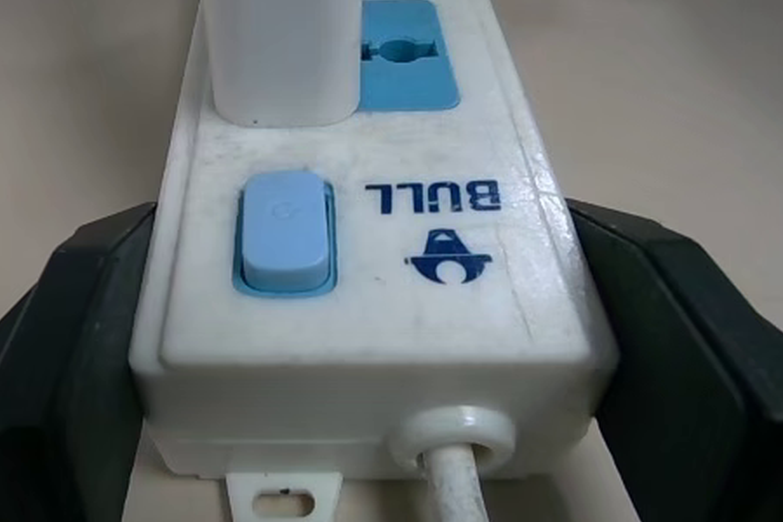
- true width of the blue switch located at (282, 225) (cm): 1.1
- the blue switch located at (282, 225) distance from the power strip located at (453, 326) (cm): 2.4
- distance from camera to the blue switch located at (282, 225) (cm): 8.6
